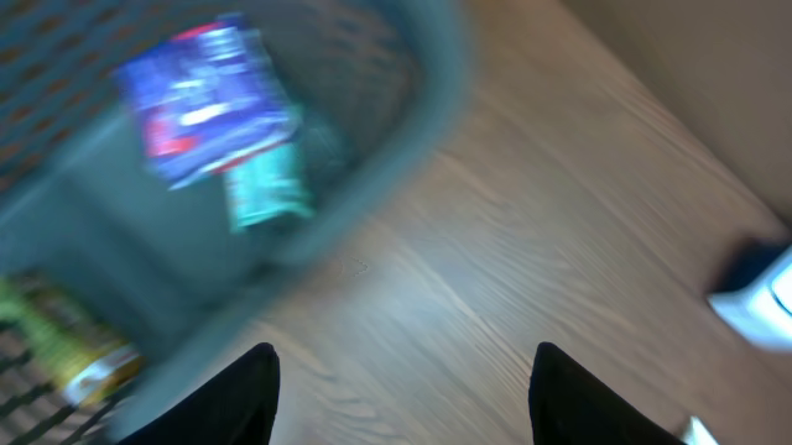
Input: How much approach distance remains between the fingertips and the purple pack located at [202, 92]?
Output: 29.6 centimeters
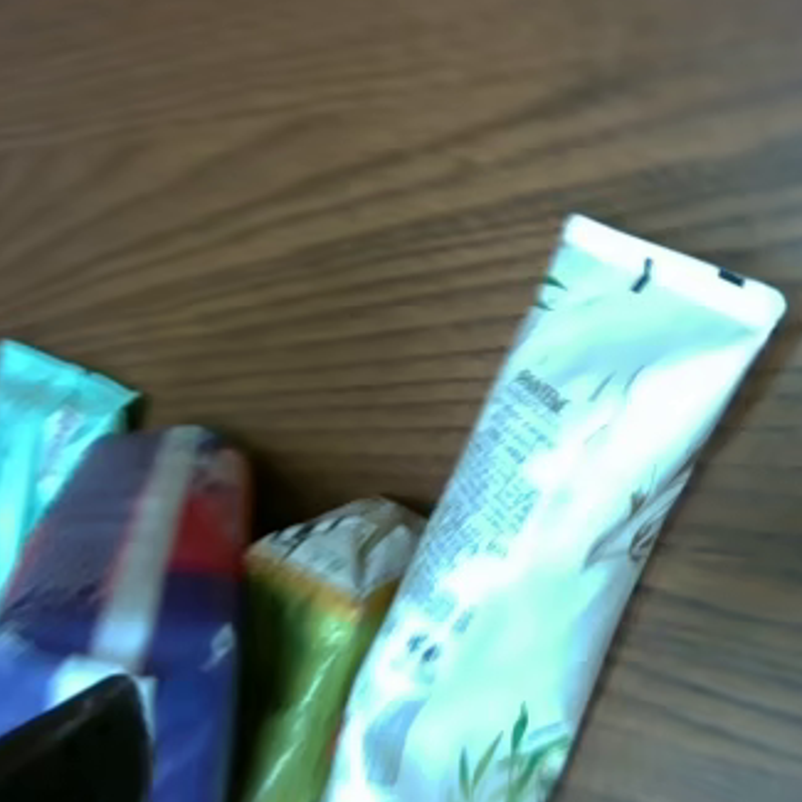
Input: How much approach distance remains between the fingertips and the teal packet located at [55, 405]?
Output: 20.3 centimeters
